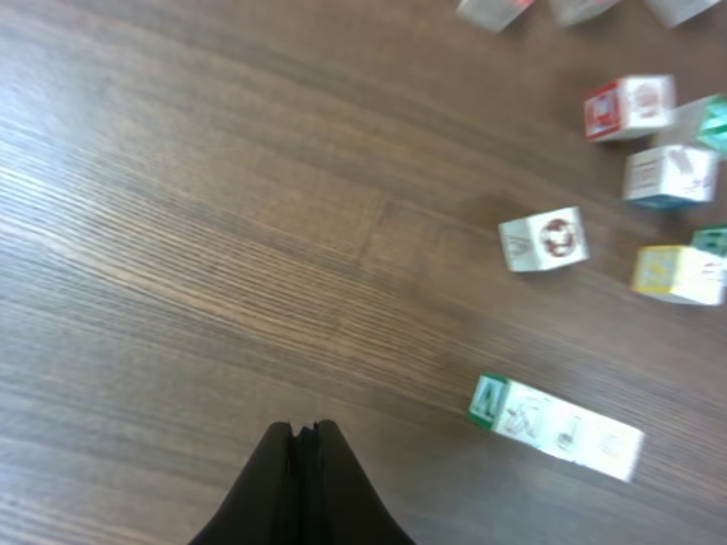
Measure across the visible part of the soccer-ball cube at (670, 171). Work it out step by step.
Physical size ≈ 3.7 cm
Endpoints: (670, 146), (670, 208)
Size in pixels = 208 − 146 = 62 px
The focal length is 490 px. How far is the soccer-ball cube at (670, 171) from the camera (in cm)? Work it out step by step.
Depth = focal length × physical size / size in pixels = 490 × 3.7 / 62 = 29.2 cm
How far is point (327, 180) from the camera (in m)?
0.27
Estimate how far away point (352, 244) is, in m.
0.28
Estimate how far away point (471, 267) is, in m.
0.29
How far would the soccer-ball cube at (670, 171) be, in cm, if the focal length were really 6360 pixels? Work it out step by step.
Depth = focal length × physical size / size in pixels = 6360 × 3.7 / 62 = 379.5 cm
